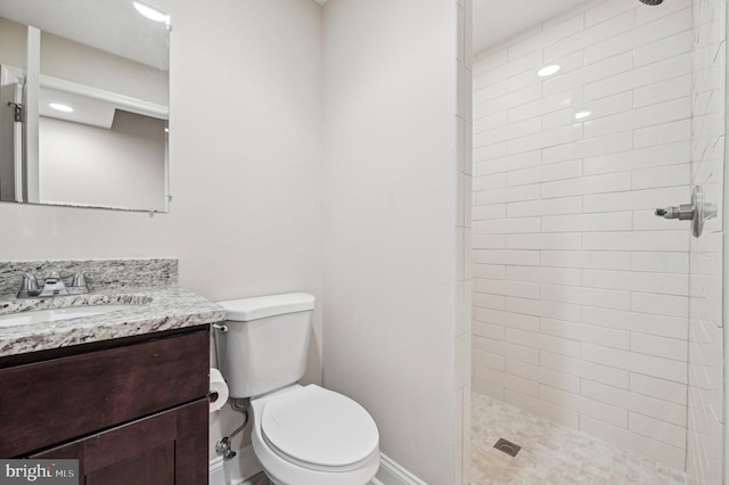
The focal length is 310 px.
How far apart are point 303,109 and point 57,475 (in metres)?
1.59

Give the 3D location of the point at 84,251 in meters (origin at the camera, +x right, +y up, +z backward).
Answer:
(-0.98, -0.03, -1.08)

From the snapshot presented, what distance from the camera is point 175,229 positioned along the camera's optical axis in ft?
4.12

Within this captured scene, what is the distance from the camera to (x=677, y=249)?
1.45 metres

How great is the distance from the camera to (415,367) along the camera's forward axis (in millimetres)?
1255

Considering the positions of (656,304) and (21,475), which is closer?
(21,475)

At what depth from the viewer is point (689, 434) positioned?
1.33 meters

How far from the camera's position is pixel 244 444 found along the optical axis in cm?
143

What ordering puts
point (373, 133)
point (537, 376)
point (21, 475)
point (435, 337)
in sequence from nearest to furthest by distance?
point (21, 475) < point (435, 337) < point (373, 133) < point (537, 376)

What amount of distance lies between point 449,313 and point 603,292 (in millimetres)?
1083

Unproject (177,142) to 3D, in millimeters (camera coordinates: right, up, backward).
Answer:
(-757, 402, -1255)

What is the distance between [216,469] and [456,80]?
184 cm

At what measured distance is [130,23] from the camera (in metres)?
1.19

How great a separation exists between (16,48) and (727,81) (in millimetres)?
1790

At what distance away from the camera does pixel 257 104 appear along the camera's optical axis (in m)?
1.49

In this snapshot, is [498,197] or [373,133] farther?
[498,197]

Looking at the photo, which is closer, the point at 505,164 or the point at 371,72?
the point at 371,72

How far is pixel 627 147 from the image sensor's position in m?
1.58

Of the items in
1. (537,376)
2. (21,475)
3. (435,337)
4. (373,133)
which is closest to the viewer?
(21,475)

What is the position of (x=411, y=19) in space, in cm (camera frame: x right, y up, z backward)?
(19, 91, -126)

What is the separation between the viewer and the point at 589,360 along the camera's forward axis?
1693mm

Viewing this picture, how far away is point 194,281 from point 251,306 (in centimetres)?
27

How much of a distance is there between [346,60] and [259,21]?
447 mm
